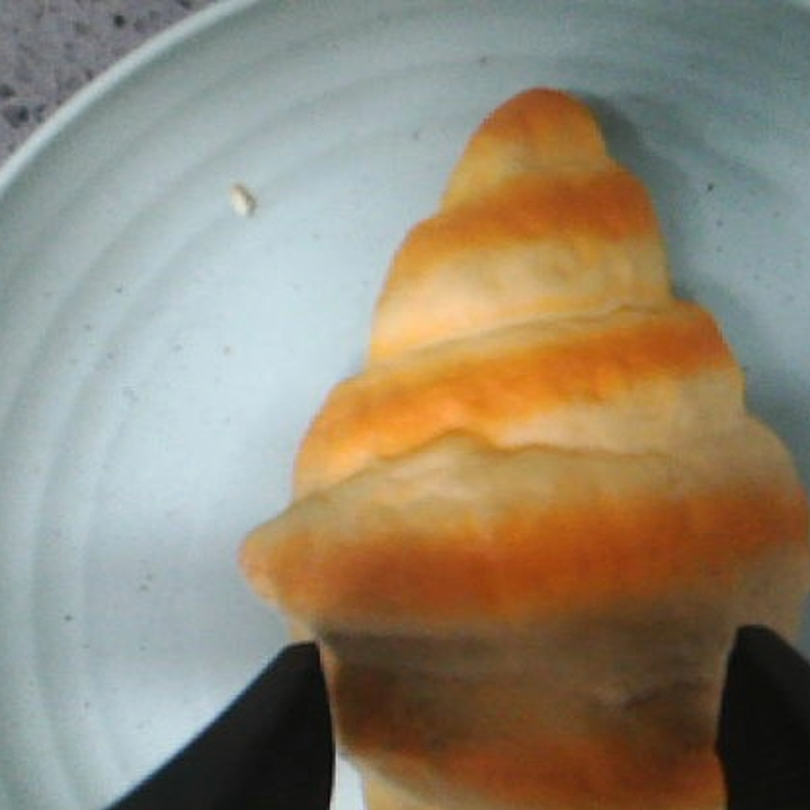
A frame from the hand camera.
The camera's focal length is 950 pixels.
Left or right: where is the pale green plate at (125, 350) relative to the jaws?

Should be left.

